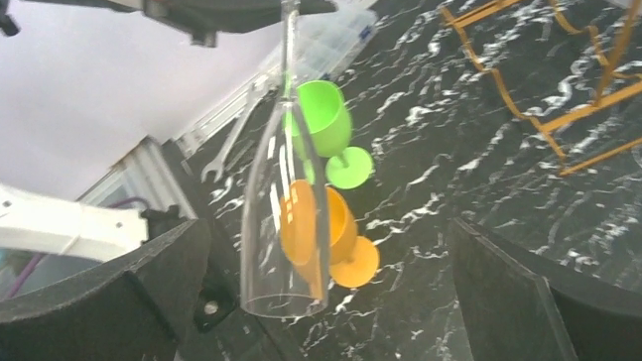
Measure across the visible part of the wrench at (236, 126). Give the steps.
Actual size ≈ 21.2 cm
Opposite edges: (212, 172), (263, 76)
Size in pixels = sqrt((263 - 212)^2 + (172 - 76)^2) = 109 px
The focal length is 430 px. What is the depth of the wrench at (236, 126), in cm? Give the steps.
Depth = focal length * actual size / size in pixels = 430 * 21.2 / 109 = 83.6 cm
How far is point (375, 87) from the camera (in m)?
0.742
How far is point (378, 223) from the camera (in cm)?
62.3
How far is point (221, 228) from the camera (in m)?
0.706
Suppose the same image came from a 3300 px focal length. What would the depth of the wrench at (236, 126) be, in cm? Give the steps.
Depth = focal length * actual size / size in pixels = 3300 * 21.2 / 109 = 641.8 cm
